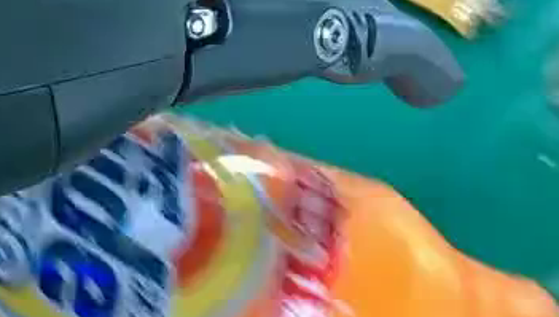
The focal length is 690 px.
quick q: point (449, 190) under 40cm from the cam? Yes or no? -> Yes
From where this photo was taken, how far away is point (526, 164)? Answer in a sentence. -> That's 27.9cm.
Answer this for the image: point (467, 188) closer to the camera than point (226, 295)? Yes or no? -> No
Between point (226, 295) and point (449, 190), how far is it? Answer in a sentence. -> They're about 14.1cm apart.
